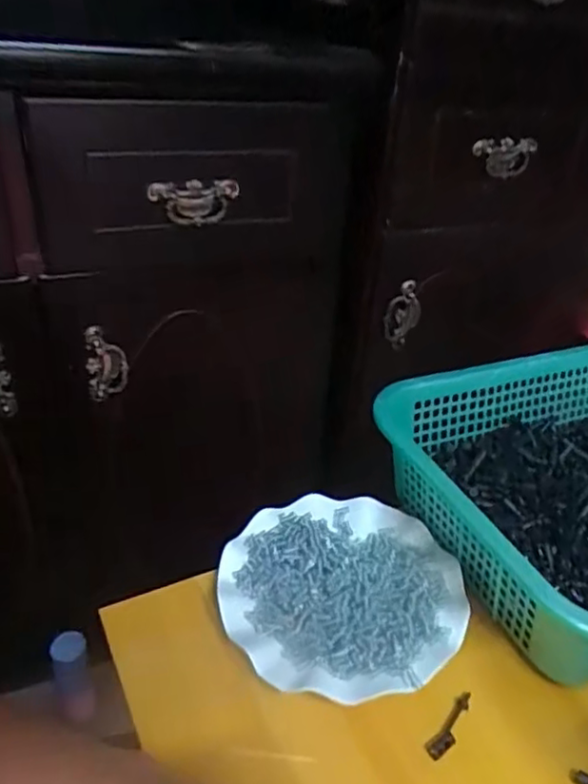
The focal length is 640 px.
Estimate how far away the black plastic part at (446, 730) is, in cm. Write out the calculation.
Edges: (471, 696), (430, 757)
Real size ≈ 4.8 cm
Size in pixels = √((471 − 430)² + (757 − 696)²) = 73 px
Distance from the camera = focal length × real size ÷ size in pixels = 640 × 4.8 ÷ 73 = 42.1 cm
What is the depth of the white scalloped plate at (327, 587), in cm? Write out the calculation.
Edges: (217, 601), (469, 601)
Real size ≈ 19.2 cm
Size in pixels = 469 − 217 = 252 px
Distance from the camera = focal length × real size ÷ size in pixels = 640 × 19.2 ÷ 252 = 48.8 cm
